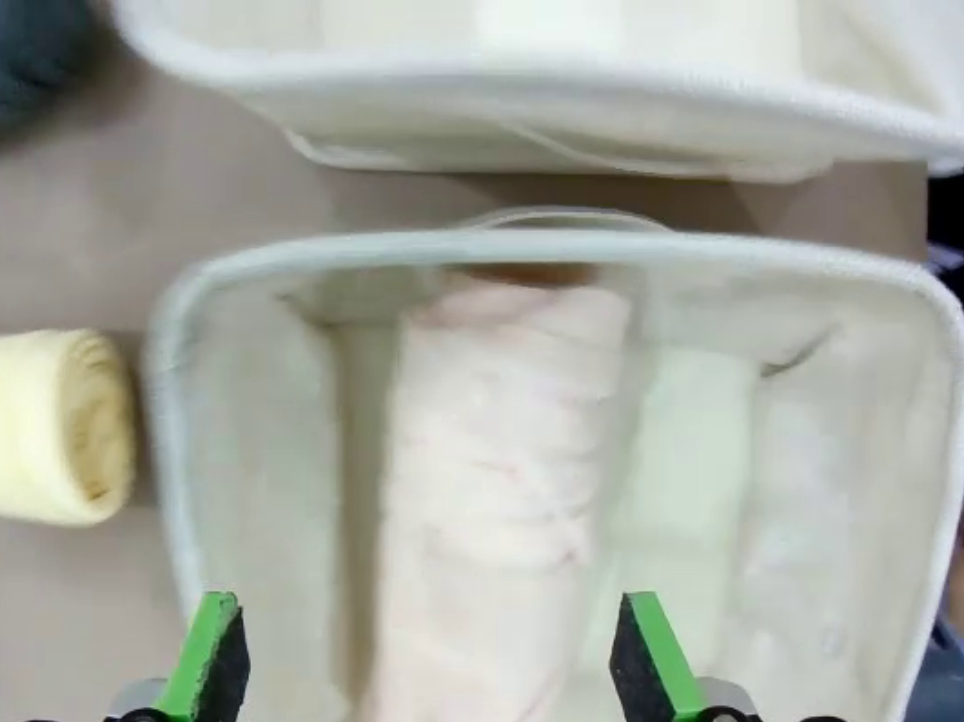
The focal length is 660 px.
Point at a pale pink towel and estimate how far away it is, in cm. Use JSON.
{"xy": [487, 543], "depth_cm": 20.1}
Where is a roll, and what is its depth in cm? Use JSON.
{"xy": [429, 661], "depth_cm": 22.3}
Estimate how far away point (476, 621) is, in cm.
21.3
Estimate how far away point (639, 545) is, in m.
0.28
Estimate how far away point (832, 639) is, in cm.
22.6
